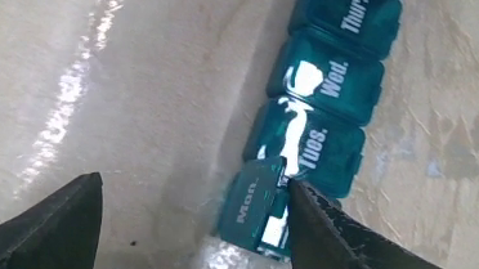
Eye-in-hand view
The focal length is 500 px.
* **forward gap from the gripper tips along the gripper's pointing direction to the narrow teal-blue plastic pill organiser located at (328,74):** 2.4 inches
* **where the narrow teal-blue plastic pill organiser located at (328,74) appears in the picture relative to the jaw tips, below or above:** above
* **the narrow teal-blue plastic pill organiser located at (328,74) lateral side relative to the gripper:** right
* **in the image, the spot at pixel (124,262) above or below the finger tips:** below
